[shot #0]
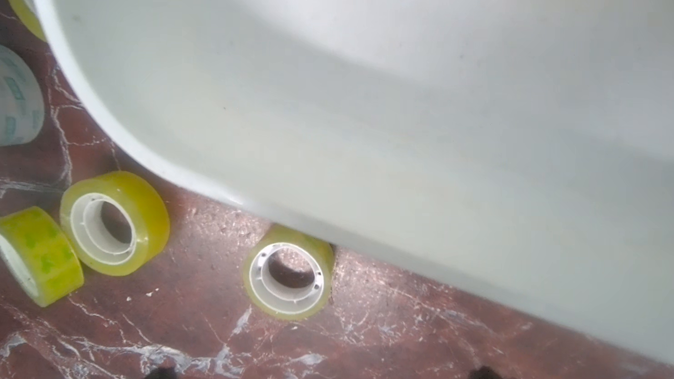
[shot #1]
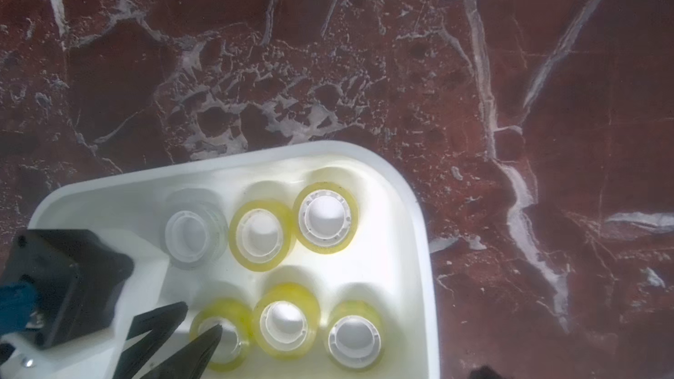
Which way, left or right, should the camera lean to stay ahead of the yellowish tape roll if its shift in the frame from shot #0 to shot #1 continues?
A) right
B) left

A

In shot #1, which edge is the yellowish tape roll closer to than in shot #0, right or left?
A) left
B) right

B

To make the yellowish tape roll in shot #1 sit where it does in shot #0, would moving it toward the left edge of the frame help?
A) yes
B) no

A

